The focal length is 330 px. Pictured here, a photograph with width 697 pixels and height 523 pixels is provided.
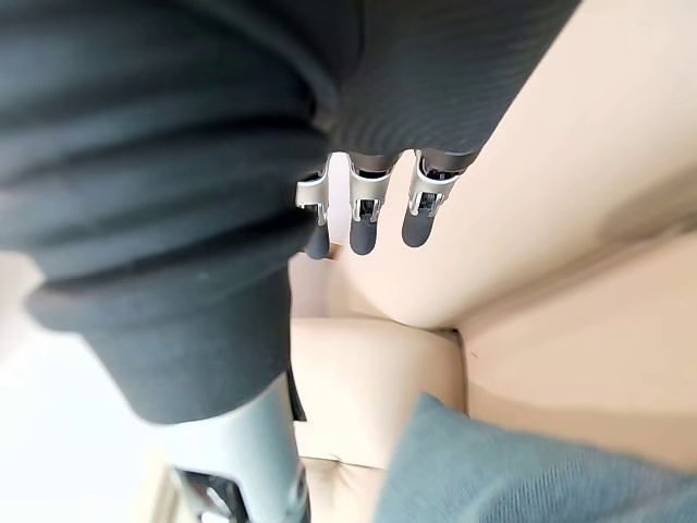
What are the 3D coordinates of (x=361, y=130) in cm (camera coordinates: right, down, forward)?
(0.5, -3.4, 7.7)

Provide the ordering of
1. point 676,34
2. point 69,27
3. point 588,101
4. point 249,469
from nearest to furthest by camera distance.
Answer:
point 69,27, point 249,469, point 676,34, point 588,101

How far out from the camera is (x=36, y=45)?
0.115 ft

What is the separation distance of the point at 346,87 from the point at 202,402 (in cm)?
7.1

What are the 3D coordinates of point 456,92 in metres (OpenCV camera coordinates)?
(0.023, -0.036, 0.066)

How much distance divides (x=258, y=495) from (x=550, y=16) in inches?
5.27

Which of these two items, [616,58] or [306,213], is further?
[616,58]

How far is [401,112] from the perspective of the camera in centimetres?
7.1

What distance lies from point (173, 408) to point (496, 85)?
94 millimetres

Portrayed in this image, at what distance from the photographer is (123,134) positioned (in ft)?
0.14

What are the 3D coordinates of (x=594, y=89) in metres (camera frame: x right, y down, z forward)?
(0.162, -0.118, 0.210)

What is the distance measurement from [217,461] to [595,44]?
0.926 ft

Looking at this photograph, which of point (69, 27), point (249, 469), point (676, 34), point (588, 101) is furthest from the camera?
point (588, 101)

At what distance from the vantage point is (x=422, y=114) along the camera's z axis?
0.238 feet

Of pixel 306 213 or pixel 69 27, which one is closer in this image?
pixel 69 27

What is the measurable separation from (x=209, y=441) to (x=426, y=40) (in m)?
0.09

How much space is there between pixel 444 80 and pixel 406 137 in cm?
2.0

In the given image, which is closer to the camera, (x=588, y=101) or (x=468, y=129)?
(x=468, y=129)

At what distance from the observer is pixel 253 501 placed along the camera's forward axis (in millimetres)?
100

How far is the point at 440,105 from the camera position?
0.07m

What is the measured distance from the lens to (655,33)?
0.574 ft

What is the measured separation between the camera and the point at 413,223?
16.1cm

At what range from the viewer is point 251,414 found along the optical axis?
78 millimetres
